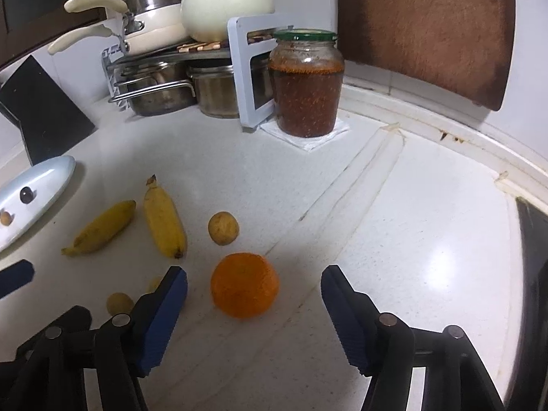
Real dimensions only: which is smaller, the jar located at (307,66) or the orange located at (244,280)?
The orange.
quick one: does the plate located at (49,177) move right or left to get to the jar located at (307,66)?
Right.
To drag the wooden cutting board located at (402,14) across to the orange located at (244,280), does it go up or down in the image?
Down.
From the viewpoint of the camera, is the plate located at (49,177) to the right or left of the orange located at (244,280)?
Left.
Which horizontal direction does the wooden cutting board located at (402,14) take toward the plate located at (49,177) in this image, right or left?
Left.
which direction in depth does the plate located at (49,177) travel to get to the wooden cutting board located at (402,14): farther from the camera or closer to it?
Closer.
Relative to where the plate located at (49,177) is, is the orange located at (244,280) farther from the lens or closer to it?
Closer.
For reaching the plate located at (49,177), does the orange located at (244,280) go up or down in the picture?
Up.
